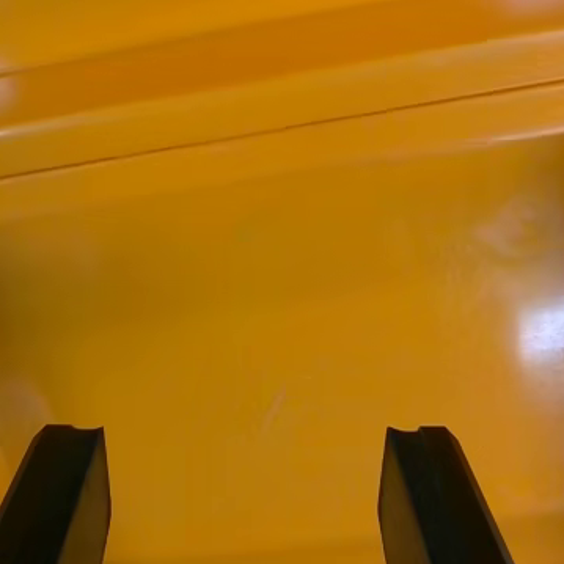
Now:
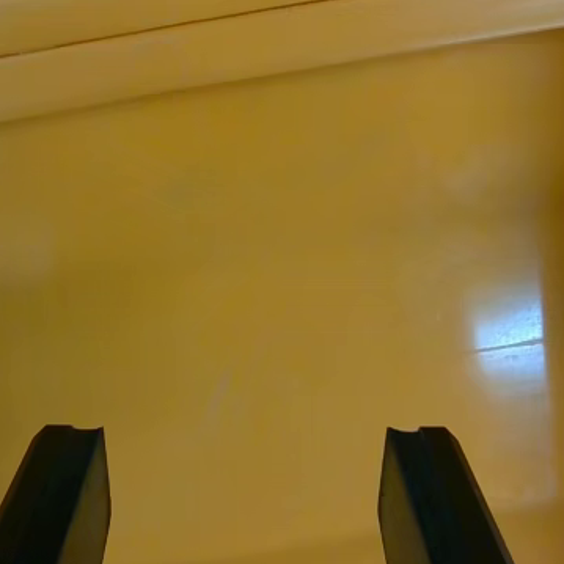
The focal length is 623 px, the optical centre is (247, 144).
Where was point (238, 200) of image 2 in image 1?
[296, 241]
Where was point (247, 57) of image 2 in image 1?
[306, 155]
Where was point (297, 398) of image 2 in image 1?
[347, 407]
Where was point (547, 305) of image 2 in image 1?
out of view
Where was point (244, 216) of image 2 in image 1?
[301, 254]
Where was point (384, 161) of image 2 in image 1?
[425, 209]
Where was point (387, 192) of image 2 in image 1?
[428, 235]
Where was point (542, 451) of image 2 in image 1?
out of view
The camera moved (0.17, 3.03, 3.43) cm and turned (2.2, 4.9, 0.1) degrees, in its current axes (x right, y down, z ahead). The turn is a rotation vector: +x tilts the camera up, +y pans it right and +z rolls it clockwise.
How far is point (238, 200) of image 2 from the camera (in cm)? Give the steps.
Same point in image 1: (296, 241)
Lens distortion: small
Without the rotation = (296, 241) rotated by (-2.2, -4.9, -0.1) degrees = (243, 265)
Parallax in y = 265 - 200 = 65 px
Pixels from centre = 265 - 144 = 121 px
Depth = (focal length × move down - pixels from centre × move ahead) / parallax = (623 × 3.03 - 121 × 3.43) / 65 = (1887.69 - 415.03) / 65 = 1472.66 / 65 = 22.7 cm
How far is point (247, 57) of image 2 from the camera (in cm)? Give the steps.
Same point in image 1: (306, 155)
Lens distortion: small
Without the rotation = (306, 155) rotated by (-2.2, -4.9, -0.1) degrees = (253, 179)
Parallax in y = 179 - 57 = 122 px
Pixels from centre = 179 - 144 = 35 px
Depth = (focal length × move down - pixels from centre × move ahead) / parallax = (623 × 3.03 - 35 × 3.43) / 122 = (1887.69 - 120.05) / 122 = 1767.64 / 122 = 14.5 cm
